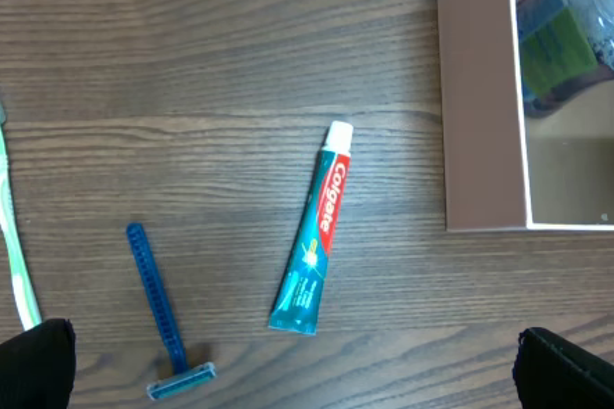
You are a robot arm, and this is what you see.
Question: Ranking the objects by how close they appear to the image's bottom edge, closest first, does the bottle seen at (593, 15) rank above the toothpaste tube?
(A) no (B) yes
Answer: (A) no

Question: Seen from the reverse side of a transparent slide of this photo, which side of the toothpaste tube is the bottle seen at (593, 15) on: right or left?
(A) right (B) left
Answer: (B) left

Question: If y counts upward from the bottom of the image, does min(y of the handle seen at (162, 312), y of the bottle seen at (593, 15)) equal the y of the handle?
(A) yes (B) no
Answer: (A) yes

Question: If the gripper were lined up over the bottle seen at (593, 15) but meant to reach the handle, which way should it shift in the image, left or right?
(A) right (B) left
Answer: (B) left

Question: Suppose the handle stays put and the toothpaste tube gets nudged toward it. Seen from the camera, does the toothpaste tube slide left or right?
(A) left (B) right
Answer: (A) left

